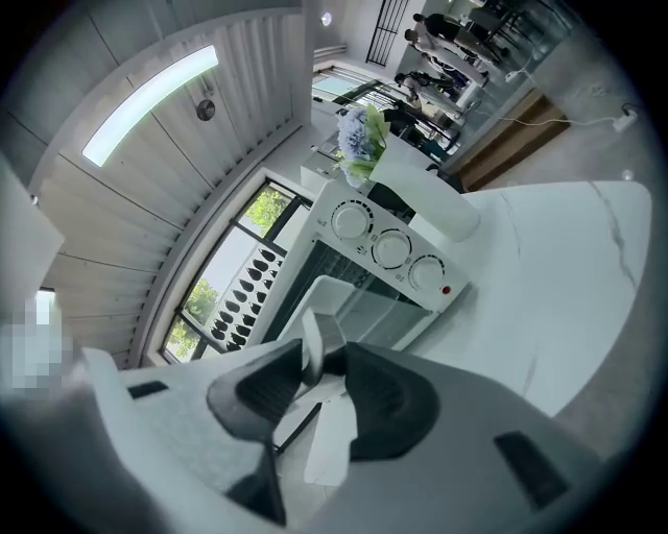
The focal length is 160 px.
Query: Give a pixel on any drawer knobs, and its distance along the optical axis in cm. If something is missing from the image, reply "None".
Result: None
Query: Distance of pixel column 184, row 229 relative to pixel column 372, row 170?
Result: 262.1 cm
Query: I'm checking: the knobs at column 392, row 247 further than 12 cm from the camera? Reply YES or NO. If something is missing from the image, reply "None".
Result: YES
